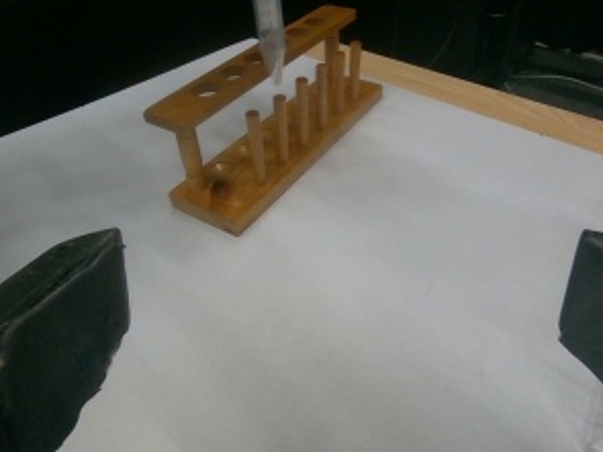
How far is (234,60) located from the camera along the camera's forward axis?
1.116 ft

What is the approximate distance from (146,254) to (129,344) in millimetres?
74

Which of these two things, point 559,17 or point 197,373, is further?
point 559,17

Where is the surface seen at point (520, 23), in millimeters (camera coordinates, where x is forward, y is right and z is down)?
(1491, 739, -685)

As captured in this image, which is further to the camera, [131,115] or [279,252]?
[131,115]

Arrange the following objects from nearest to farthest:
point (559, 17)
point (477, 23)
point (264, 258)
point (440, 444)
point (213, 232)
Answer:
point (440, 444), point (264, 258), point (213, 232), point (477, 23), point (559, 17)

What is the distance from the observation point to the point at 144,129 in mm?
442

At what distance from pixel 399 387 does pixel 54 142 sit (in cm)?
39.4

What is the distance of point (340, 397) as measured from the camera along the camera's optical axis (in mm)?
229

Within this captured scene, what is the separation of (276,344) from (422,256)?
0.374ft

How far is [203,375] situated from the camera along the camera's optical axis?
0.242 meters

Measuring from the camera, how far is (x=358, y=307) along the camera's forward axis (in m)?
0.269

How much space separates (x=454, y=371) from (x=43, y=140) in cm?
42.4

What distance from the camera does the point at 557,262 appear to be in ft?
0.940

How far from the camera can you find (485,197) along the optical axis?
0.337 metres

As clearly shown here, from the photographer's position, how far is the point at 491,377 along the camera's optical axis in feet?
0.762

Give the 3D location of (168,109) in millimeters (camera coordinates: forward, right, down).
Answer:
(291, -88, -77)

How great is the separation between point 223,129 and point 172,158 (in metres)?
0.062

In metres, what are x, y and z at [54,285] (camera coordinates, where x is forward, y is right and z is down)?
(0.065, -0.036, 0.009)

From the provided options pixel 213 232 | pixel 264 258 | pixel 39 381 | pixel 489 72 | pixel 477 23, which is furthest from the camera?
pixel 489 72

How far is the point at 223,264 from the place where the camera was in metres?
0.302

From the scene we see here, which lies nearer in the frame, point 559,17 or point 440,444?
point 440,444

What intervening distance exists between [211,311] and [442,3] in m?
1.450
